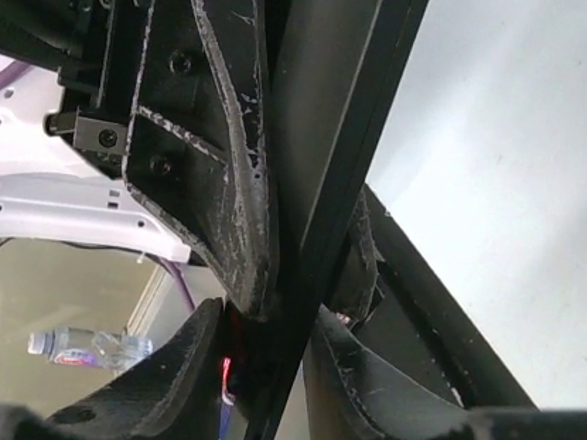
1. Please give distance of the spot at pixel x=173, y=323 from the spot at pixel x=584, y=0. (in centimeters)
Around 65.9 cm
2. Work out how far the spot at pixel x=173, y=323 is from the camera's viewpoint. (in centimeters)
Around 82.9 cm
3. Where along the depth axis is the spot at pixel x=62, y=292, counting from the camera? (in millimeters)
Around 957 mm
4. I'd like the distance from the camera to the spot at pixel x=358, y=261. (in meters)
Around 0.112 m
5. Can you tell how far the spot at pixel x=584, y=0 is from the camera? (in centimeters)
Around 38.3 cm
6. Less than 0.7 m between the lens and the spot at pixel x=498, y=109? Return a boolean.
True
